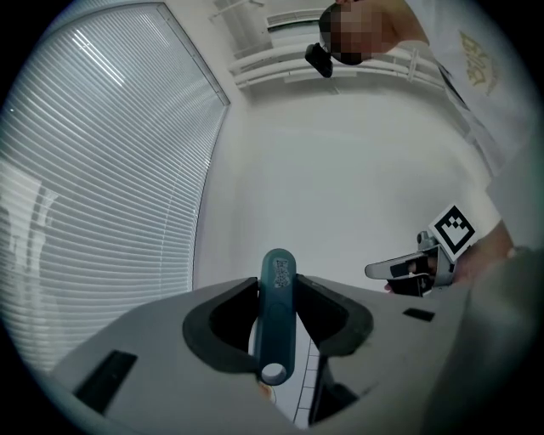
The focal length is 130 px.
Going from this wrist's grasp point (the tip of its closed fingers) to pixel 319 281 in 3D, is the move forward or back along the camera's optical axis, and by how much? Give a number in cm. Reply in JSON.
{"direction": "back", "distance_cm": 2.0}

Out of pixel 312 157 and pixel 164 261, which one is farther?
pixel 312 157

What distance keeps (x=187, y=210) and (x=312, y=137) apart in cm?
99.1

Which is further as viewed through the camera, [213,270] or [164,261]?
[213,270]

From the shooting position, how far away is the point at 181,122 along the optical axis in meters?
0.49

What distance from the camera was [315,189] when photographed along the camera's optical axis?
2.519ft

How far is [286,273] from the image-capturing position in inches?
4.35

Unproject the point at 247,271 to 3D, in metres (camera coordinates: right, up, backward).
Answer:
(-0.152, -0.335, -0.741)

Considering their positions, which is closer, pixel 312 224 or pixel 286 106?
pixel 312 224

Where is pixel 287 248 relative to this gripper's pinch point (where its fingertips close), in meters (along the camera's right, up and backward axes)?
(0.078, -0.127, -0.604)

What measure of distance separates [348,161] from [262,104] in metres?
1.21

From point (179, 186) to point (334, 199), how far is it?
2.722 ft

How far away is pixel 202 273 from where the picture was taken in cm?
56.2

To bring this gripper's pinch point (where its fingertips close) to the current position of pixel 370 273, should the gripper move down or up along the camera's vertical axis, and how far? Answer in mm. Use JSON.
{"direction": "down", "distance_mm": 44}

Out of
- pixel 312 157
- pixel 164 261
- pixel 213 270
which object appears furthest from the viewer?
pixel 312 157

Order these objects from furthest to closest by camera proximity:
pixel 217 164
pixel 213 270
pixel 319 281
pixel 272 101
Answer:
pixel 272 101
pixel 217 164
pixel 213 270
pixel 319 281

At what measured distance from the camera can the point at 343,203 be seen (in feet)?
2.29

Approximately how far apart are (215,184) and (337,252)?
797mm

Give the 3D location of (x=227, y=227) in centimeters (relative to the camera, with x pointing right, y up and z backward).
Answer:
(-29.3, -6.8, -80.2)

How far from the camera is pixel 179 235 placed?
502 mm

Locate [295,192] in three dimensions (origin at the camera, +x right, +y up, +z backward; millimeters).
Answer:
(144, 155, -797)

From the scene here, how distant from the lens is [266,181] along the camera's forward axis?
87.9 centimetres

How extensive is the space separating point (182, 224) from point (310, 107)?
4.708 feet

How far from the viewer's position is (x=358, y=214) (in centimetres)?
65.8

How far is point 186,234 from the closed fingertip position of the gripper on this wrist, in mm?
597

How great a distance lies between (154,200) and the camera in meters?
0.40

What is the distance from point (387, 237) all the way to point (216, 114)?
4.519 feet
